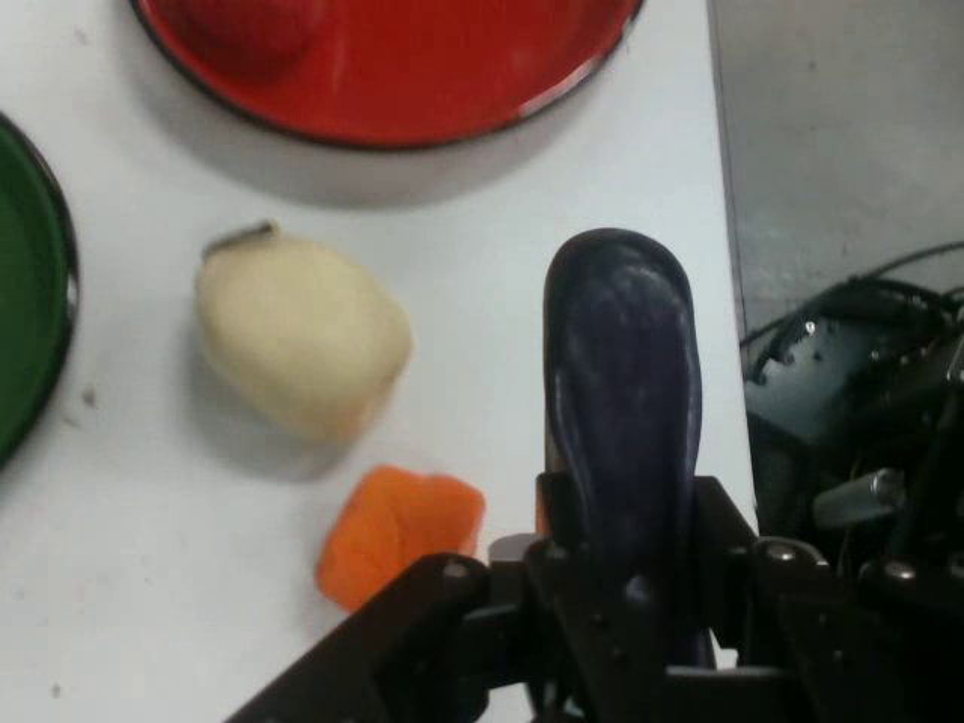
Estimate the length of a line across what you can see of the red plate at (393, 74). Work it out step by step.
True size: about 17.6 cm
Opposite edges: (184, 73), (592, 73)
Size in pixels = 592 - 184 = 408 px
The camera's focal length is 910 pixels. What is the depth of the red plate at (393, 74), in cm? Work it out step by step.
Depth = focal length * true size / size in pixels = 910 * 17.6 / 408 = 39.3 cm
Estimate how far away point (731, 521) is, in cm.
15.9
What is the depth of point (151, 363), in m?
0.385
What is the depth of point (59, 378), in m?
0.365
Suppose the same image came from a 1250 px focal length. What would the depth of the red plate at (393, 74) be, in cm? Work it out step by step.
Depth = focal length * true size / size in pixels = 1250 * 17.6 / 408 = 53.9 cm
